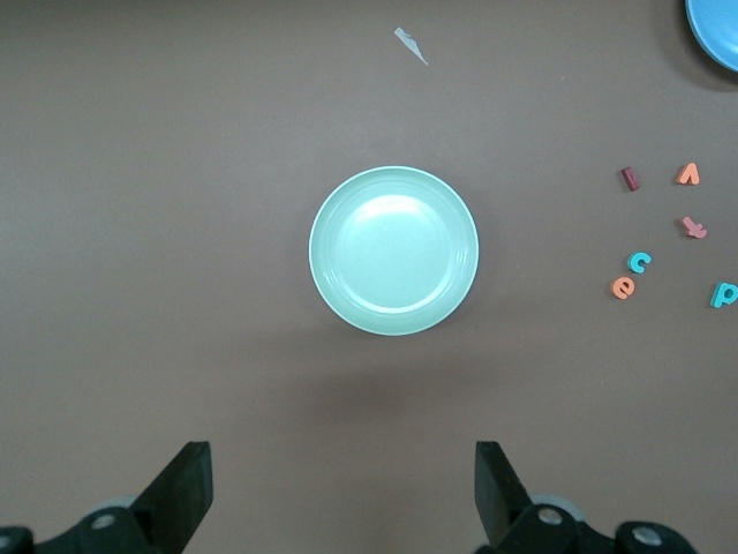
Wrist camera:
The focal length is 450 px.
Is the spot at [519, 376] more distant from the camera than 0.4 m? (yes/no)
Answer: Yes
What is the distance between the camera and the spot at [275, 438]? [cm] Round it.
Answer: 57
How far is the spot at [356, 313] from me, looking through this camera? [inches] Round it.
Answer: 21
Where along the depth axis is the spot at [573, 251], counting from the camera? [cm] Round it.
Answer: 54
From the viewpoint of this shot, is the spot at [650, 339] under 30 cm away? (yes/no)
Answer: No
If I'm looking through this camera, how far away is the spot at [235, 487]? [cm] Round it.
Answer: 58
